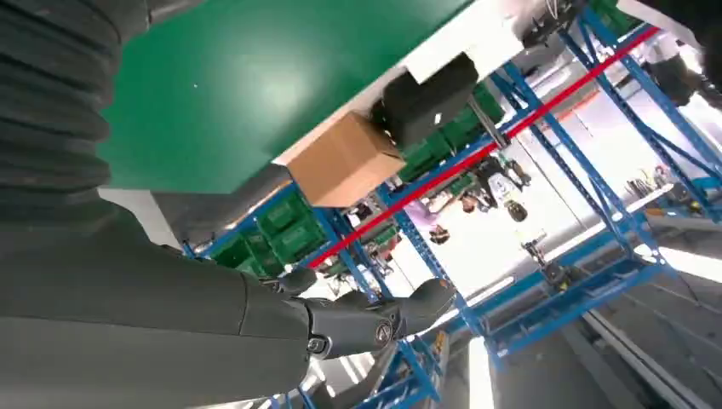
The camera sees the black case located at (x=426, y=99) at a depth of 82.5 centimetres.
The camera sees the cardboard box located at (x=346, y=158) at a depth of 86.5 centimetres.
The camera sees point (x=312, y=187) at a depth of 90.5 centimetres.
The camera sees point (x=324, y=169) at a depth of 89.0 centimetres.
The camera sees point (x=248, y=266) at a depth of 292.8 centimetres.
